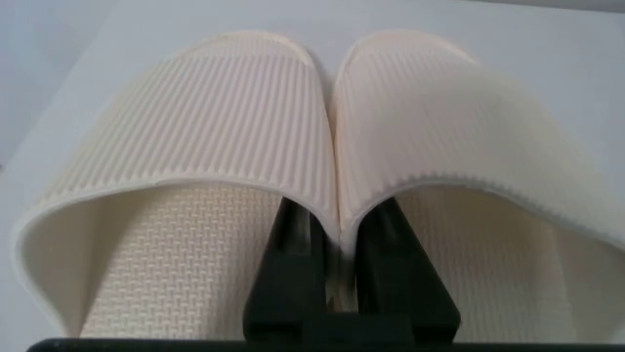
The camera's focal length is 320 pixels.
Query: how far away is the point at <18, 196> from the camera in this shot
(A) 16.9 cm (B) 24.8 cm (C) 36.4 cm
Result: A
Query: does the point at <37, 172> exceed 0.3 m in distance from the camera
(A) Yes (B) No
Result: B
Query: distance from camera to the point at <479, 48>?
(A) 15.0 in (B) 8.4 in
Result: B
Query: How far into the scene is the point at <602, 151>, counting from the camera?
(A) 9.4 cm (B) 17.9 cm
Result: B
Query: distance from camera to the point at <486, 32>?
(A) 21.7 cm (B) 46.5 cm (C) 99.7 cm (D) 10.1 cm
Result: A
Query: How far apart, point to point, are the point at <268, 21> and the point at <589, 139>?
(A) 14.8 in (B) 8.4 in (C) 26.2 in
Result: B
